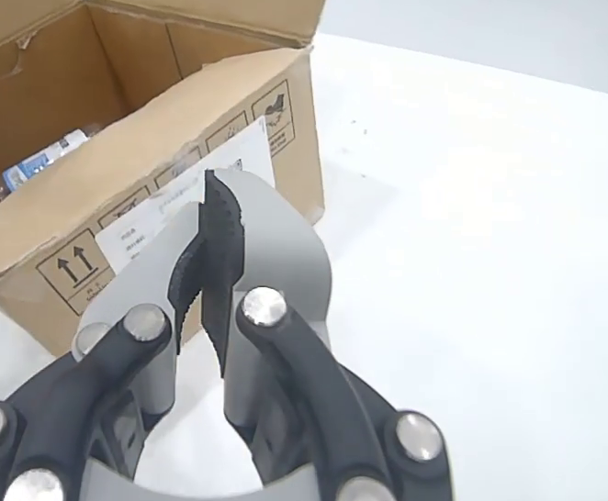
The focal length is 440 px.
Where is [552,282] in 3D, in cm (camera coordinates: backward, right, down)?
(-34.3, 17.0, 2.2)

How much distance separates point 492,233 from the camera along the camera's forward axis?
1.222ft

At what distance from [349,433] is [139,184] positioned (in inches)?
7.37

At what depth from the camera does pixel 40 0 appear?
0.347m

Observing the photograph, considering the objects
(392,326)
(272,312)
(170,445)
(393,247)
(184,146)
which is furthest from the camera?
(393,247)

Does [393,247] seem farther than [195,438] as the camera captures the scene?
Yes

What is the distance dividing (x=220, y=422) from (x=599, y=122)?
0.419 m

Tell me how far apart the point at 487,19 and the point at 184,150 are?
1831 mm

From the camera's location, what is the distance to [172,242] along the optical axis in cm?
10.4

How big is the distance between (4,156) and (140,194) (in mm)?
254

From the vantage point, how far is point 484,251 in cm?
36.3

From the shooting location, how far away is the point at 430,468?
7.8 cm

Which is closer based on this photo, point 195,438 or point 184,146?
point 184,146

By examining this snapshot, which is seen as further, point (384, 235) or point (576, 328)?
point (384, 235)

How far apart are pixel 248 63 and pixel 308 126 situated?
0.061 metres

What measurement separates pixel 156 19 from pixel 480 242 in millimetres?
318

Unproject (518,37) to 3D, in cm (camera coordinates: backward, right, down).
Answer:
(-160.1, 73.9, -73.7)

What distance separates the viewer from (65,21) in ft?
1.208

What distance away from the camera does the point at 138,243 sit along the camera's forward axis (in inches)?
9.51

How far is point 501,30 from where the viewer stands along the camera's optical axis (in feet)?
5.385

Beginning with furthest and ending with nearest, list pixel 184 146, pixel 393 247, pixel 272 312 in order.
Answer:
pixel 393 247
pixel 184 146
pixel 272 312

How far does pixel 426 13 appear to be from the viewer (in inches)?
70.24

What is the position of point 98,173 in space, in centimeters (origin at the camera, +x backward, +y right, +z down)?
(-23.3, -11.8, -4.2)
